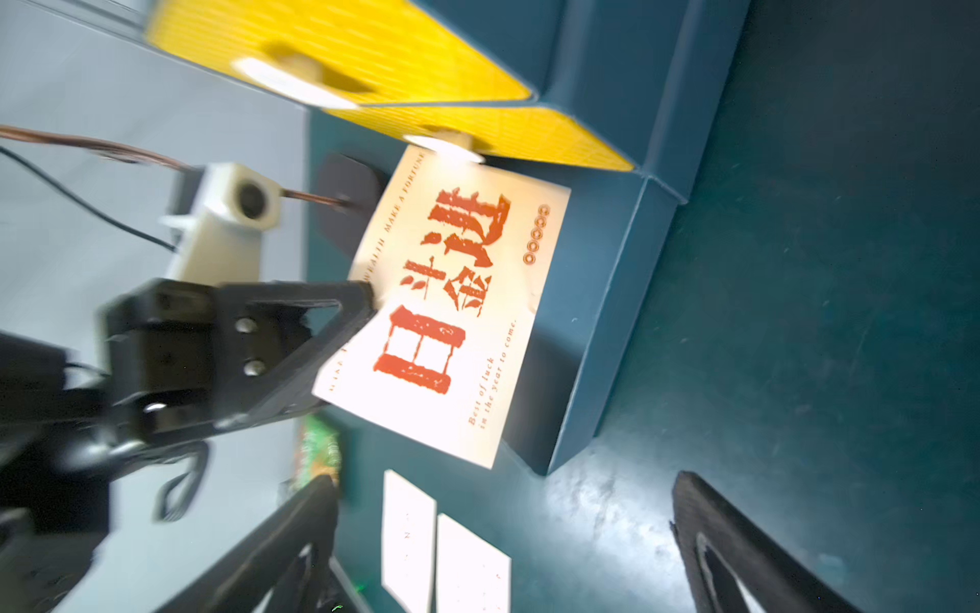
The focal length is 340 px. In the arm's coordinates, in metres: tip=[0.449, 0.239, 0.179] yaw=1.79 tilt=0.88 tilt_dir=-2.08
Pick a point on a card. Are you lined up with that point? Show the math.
Card: at (457, 245)
Where the gripper would land if it went straight down: (675, 402)
Gap right in the picture ≈ -0.065 m
Gap up in the picture ≈ 0.083 m
Picture right, in the arm's axes = (cos(yaw), sin(yaw)) = (cos(1.79), sin(1.79)) = (-0.217, 0.976)
Picture up, in the arm's axes = (-sin(yaw), cos(yaw)) = (-0.976, -0.217)
Move = gap right × picture right + gap up × picture up = -0.065 × (-0.217, 0.976) + 0.083 × (-0.976, -0.217) = (-0.067, -0.081) m
Goal = tip + move = (0.449, 0.239) + (-0.067, -0.081) = (0.382, 0.158) m
Length of the move = √((-0.067)² + (-0.081)²) = 0.105 m
Lined up (within 0.02 m)? 0.105 ≥ 0.02, so no
